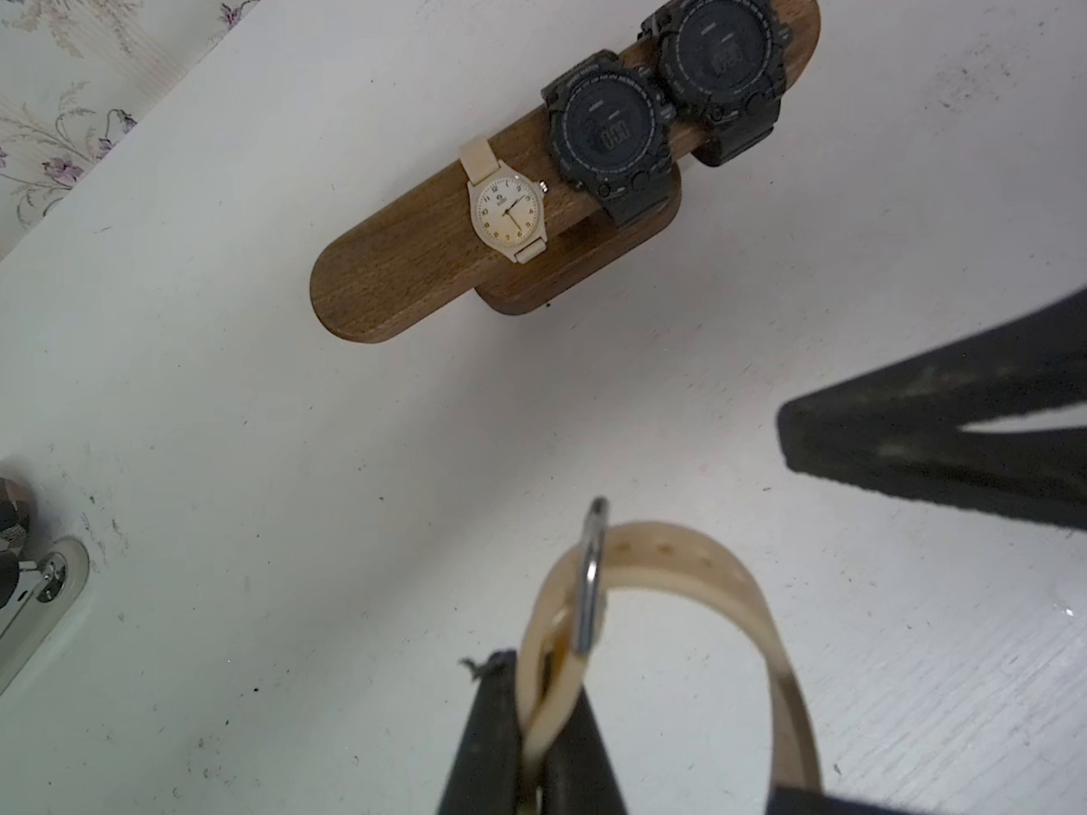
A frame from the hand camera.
Looking through the camera, the white table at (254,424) is about 36.6 cm away.
distance from the white table to the matching cream watch at (509,209) is roughly 22.5 cm
The range from the camera to the matching cream watch is 25.1 cm.
A grasp on the matching cream watch requires a jaw opening of about 3.3 cm.
